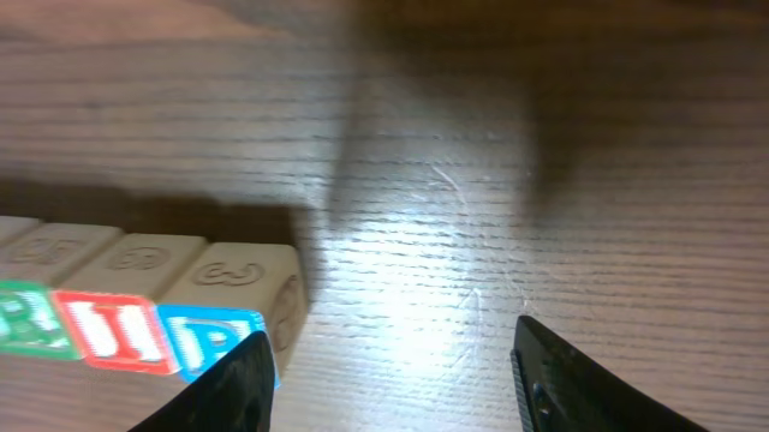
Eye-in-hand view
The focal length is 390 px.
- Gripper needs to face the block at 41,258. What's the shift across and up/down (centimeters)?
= 9.9 to the left, then 1.2 up
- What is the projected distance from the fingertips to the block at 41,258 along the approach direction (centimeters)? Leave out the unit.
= 2.5
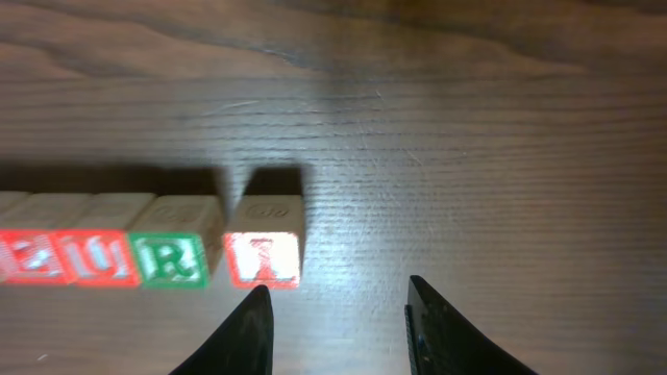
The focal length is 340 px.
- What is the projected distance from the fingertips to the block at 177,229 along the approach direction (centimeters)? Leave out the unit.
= 4.5
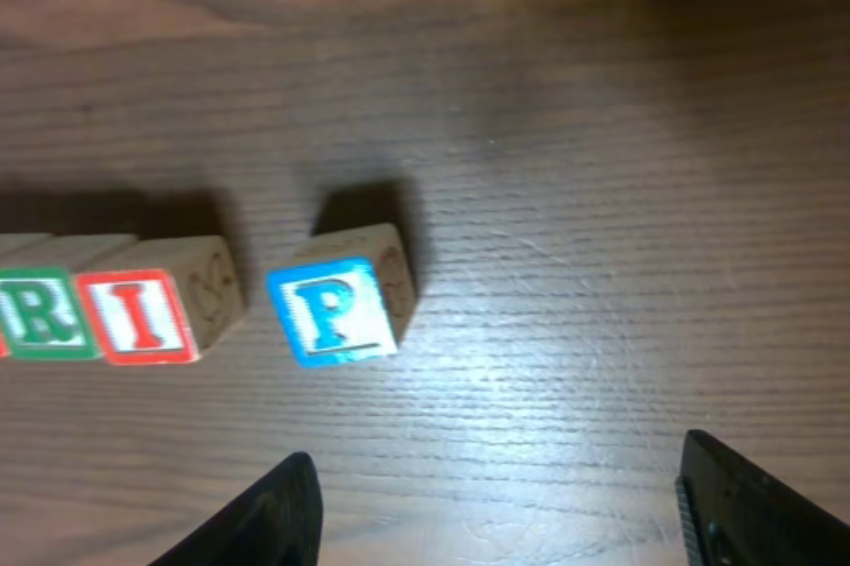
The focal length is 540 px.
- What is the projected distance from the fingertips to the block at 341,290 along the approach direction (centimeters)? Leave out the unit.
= 5.6
